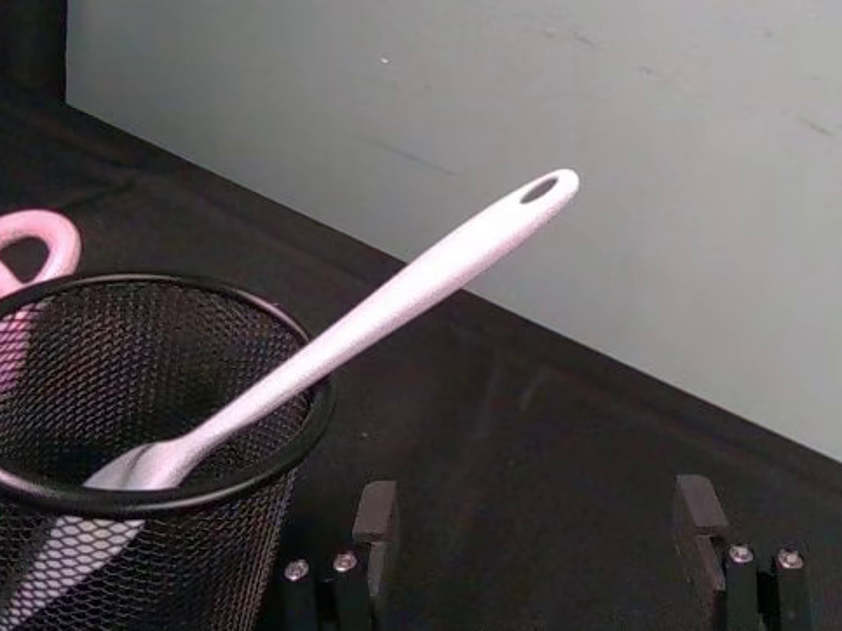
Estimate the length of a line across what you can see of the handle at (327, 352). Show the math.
Actual size ≈ 12.7 cm
Opposite edges: (194, 449), (574, 174)
Apparent size = sqrt((574 - 194)^2 + (449 - 174)^2) = 469 px
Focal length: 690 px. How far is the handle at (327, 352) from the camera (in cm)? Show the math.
Distance from the camera = focal length * actual size / apparent size = 690 * 12.7 / 469 = 18.7 cm
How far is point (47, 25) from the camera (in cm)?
80.5
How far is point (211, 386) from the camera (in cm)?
22.4
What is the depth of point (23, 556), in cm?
14.8
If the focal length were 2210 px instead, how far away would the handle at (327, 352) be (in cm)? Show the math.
Distance from the camera = focal length * actual size / apparent size = 2210 * 12.7 / 469 = 59.8 cm
